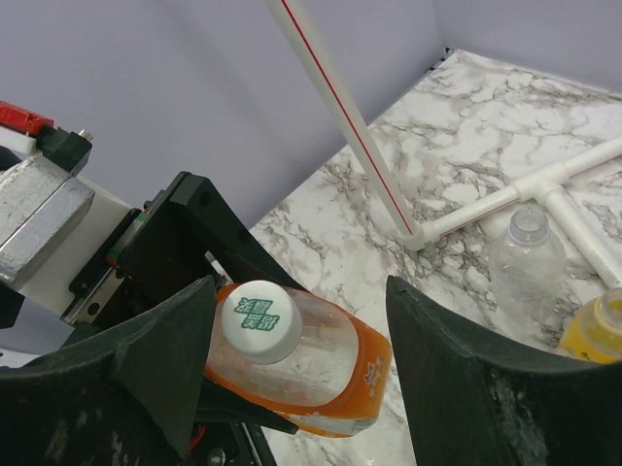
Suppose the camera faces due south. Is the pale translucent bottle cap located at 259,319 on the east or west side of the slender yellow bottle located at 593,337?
east
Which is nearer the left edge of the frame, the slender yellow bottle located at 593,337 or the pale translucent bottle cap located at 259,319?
the pale translucent bottle cap
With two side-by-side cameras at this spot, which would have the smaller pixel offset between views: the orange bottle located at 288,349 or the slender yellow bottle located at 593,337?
the slender yellow bottle
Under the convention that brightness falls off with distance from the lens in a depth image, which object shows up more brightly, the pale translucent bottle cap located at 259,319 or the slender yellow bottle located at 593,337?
the pale translucent bottle cap
